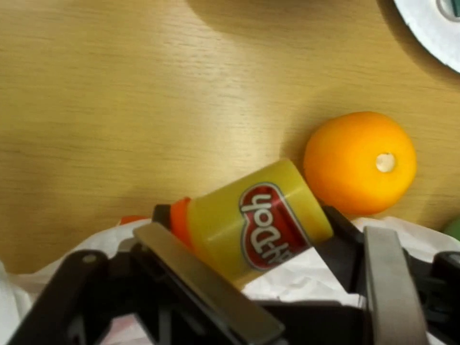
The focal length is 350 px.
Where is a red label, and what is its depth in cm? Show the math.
Pixel: (273, 226)
Endpoints: (246, 190), (283, 261)
Size in the image = sqrt((283 - 246)**2 + (261 - 190)**2) = 80 px
Physical size ~ 3.2 cm
Depth = focal length * physical size / size in the image = 350 * 3.2 / 80 = 14.0 cm
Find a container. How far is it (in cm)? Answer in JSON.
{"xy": [250, 223], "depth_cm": 13.6}
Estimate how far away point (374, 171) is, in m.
0.25
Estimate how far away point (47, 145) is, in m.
0.26
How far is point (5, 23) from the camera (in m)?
0.25
